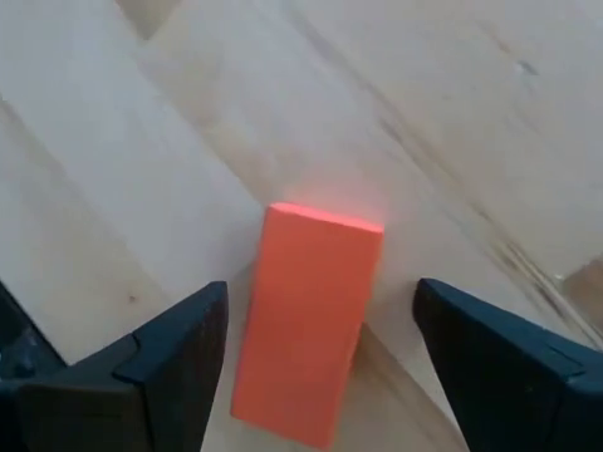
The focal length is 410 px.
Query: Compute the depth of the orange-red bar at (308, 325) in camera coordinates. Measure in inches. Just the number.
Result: 3.7
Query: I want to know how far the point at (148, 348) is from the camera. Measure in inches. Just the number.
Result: 2.7
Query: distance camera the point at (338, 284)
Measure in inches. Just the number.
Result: 3.6
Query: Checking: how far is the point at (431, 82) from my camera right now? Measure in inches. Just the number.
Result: 3.7
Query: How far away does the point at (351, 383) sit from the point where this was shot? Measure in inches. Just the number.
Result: 4.2
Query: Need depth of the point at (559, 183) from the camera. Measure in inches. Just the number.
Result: 3.6
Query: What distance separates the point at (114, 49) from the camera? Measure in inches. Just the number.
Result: 4.3
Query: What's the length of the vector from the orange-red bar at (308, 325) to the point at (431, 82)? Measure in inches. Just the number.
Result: 2.5
